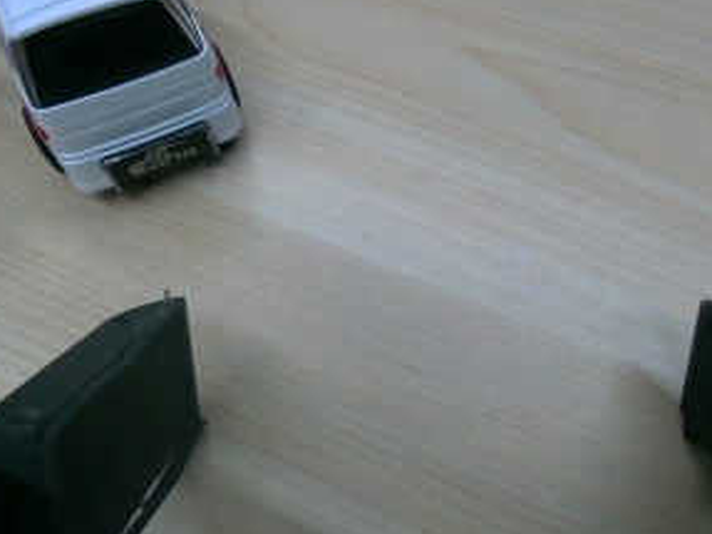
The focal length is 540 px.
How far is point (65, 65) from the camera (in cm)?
9.8
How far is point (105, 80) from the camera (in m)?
0.102
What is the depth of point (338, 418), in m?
0.097
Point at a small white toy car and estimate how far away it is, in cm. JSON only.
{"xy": [120, 68], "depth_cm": 10.3}
